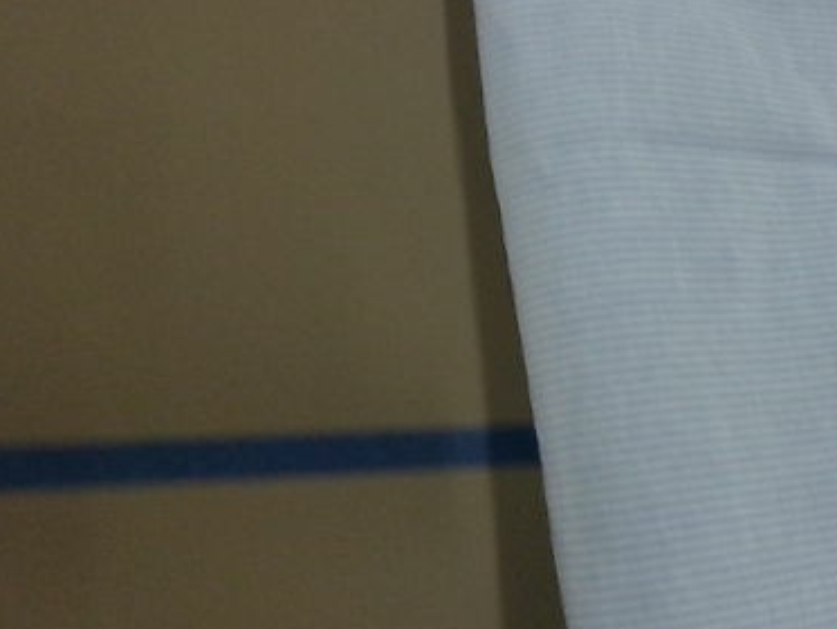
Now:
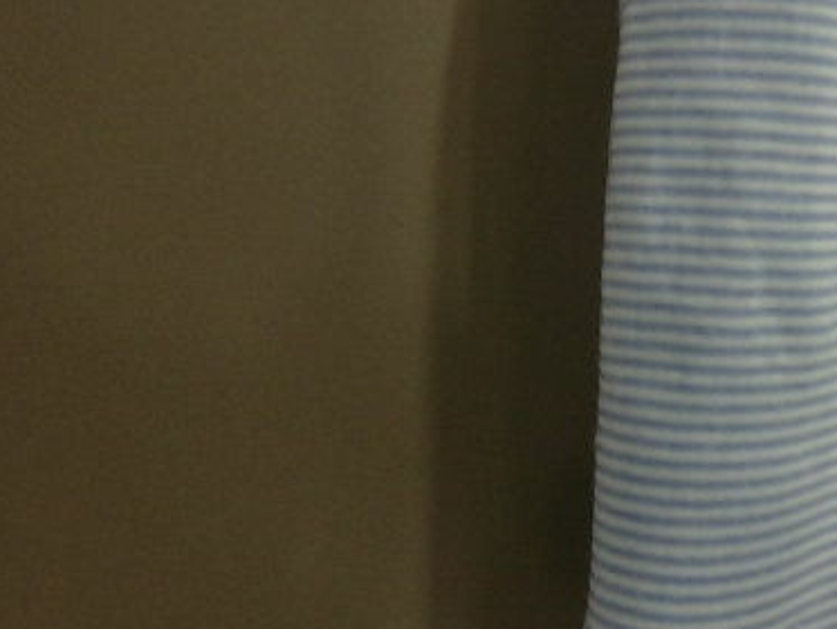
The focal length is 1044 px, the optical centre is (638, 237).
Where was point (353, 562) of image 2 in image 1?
out of view
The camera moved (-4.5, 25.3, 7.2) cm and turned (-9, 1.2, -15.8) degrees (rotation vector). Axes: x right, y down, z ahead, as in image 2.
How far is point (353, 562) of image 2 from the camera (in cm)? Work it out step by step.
In image 1: out of view, so can't triangulate
Depth by eye ≈ 15.6 cm
